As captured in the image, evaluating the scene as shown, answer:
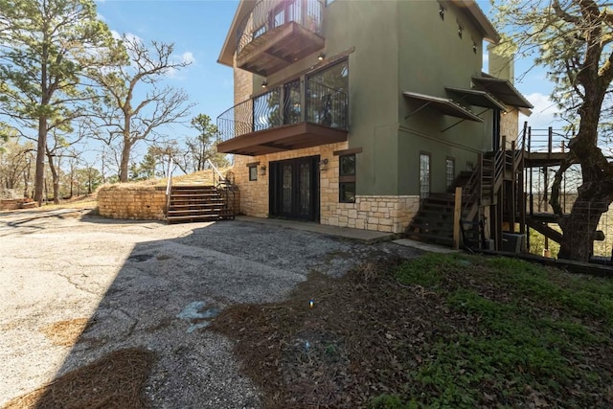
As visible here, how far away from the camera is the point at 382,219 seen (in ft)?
26.2

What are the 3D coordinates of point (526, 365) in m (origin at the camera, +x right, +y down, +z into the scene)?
(1.85, 1.35, 2.39)

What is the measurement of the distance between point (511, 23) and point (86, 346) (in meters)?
9.38

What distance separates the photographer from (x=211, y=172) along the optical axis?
18234 mm

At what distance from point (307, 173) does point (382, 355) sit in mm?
8059

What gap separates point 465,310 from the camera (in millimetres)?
3355

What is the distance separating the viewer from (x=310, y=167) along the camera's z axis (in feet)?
32.8

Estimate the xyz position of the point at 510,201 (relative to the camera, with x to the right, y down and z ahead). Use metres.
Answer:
(6.75, -0.09, 9.40)

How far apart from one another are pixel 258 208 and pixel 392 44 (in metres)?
7.59

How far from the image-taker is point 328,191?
9344mm

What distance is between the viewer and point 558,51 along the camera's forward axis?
22.1 feet

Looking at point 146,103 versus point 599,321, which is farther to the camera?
point 146,103

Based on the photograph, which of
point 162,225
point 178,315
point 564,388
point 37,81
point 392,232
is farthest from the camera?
point 37,81

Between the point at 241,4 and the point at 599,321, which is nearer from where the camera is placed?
the point at 599,321

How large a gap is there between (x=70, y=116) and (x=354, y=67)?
19159mm

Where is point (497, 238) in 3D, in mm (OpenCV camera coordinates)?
(5405, 975, 8055)

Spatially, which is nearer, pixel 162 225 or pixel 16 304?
pixel 16 304

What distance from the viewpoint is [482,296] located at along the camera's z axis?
3734 millimetres

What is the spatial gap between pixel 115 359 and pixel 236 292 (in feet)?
5.25

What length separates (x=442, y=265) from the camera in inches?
186

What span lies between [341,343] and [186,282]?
2549 mm

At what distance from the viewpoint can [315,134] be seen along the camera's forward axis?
8.11 meters

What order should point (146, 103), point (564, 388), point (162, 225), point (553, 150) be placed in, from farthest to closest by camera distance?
point (146, 103) > point (553, 150) > point (162, 225) > point (564, 388)
